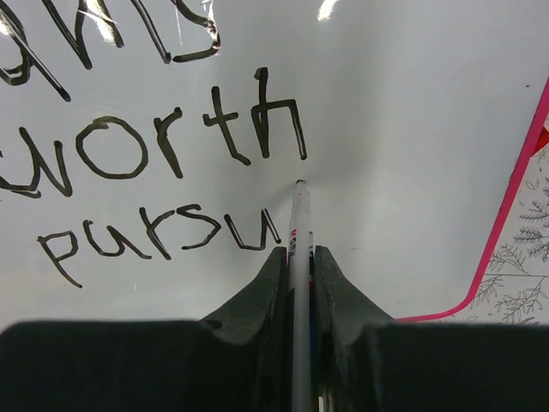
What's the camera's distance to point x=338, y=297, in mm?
93 mm
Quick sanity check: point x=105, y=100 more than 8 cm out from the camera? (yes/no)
yes
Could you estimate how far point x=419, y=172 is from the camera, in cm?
18.6 cm
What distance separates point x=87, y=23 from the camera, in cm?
13.9 cm
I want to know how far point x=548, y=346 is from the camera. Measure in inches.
1.2 in
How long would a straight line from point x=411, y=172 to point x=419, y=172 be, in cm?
0.5 cm
